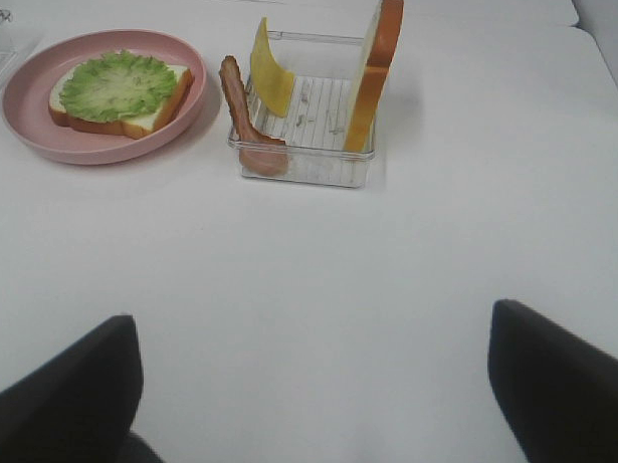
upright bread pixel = x=373, y=75
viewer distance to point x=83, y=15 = 65.4 cm.
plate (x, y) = x=107, y=158
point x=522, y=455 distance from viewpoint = 33.6 cm.
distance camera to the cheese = 53.7 cm.
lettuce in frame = Yes.
